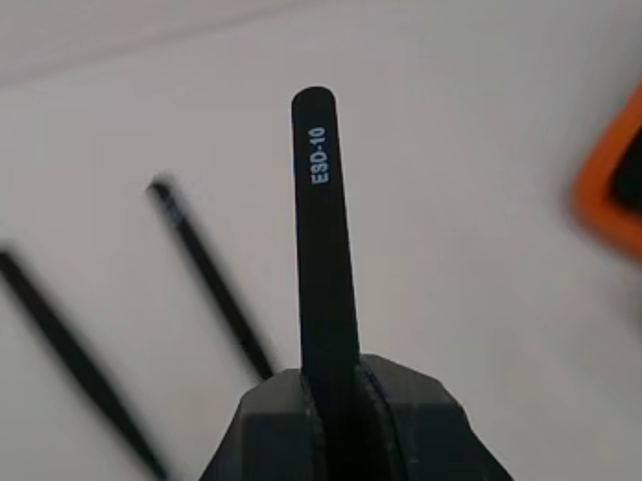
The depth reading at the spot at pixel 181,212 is 210mm.
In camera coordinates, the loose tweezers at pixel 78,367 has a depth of 173mm.
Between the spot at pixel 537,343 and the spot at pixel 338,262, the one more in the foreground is the spot at pixel 338,262.
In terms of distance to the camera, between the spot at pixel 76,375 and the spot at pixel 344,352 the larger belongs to the spot at pixel 76,375.
